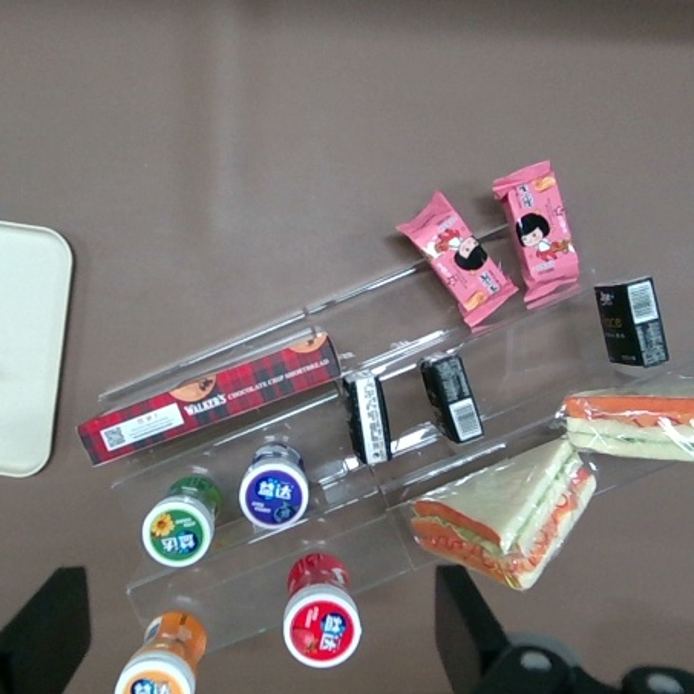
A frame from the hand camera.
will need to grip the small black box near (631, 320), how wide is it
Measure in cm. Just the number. 5.1
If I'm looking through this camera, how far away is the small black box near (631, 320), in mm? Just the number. 488
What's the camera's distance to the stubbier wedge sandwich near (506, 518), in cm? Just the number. 39.6
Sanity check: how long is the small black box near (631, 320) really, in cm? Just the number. 7.2
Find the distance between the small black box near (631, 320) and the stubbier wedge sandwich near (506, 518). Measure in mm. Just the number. 216
